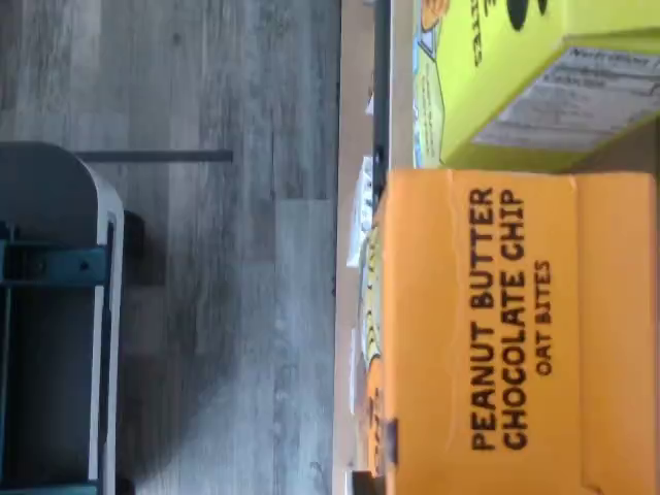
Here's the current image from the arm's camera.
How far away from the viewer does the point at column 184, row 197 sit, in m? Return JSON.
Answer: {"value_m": 1.012}
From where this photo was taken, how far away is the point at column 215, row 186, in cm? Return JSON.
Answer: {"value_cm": 101.6}
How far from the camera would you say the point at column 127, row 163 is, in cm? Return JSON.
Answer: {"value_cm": 101.5}
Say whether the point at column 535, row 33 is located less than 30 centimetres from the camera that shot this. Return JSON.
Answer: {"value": true}
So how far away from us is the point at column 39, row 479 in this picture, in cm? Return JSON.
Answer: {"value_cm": 63.6}
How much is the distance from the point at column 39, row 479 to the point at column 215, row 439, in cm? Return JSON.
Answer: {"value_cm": 35.3}
